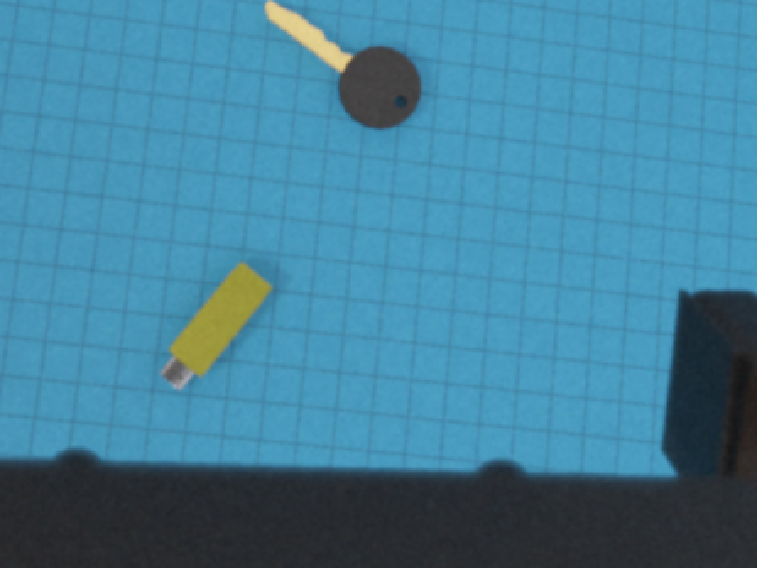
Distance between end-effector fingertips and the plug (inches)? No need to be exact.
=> 7 inches.
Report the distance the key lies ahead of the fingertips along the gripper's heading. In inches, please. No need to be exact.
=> 8 inches.
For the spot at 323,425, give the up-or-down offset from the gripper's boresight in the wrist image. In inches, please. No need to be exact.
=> Down by 4 inches.
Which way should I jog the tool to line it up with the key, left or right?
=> Right.
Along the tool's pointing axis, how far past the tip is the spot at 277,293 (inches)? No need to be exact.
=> 7 inches.
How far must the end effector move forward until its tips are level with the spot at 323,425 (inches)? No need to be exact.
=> 7 inches.
